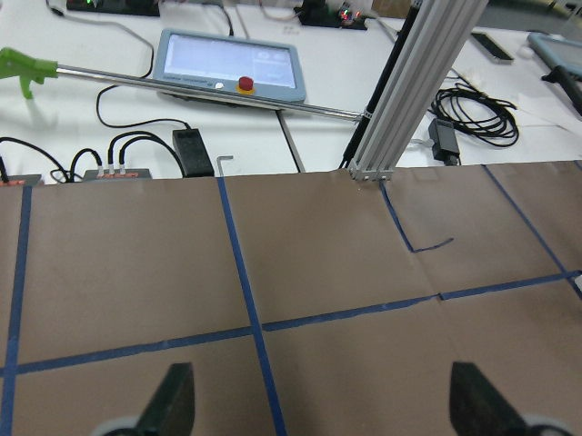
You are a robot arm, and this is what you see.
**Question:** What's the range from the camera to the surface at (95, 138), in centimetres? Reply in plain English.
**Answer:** In this image, the depth of the surface at (95, 138) is roughly 68.9 centimetres.

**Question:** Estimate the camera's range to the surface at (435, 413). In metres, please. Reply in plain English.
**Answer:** Measured from the camera, the surface at (435, 413) is 0.460 metres away.

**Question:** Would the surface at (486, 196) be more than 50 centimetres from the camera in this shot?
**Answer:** yep

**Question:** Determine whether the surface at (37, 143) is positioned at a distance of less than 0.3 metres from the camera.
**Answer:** nope

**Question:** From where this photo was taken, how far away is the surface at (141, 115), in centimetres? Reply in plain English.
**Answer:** The surface at (141, 115) sits 74.9 centimetres from the camera.

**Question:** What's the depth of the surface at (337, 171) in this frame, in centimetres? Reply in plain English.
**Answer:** The z-distance from the camera to the surface at (337, 171) is 66.1 centimetres.

